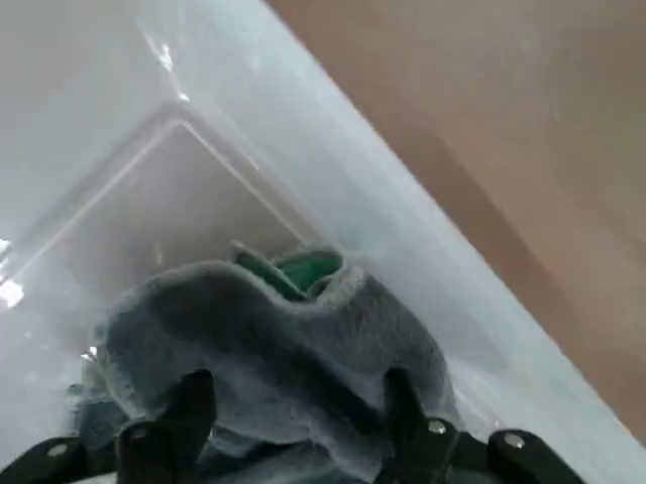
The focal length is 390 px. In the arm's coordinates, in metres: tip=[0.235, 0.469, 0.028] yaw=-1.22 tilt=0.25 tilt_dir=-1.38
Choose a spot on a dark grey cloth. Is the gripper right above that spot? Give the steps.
Dark grey cloth: at (283, 347)
Where the gripper would land: (303, 380)
Gap right in the picture ≈ -0.010 m
Gap up in the picture ≈ 0.022 m
Picture right, in the arm's axes = (cos(yaw), sin(yaw)) = (cos(-1.22), sin(-1.22)) = (0.344, -0.939)
Picture up, in the arm's axes = (-sin(yaw), cos(yaw)) = (0.939, 0.344)
Move = gap right · picture right + gap up · picture up = -0.010 · (0.344, -0.939) + 0.022 · (0.939, 0.344) = (0.017, 0.017) m
Target = tip + move = (0.235, 0.469) + (0.017, 0.017) = (0.252, 0.486) m
Length of the move = √(0.017² + 0.017²) = 0.024 m
Lined up (within 0.02 m)? 0.024 ≥ 0.02, so no
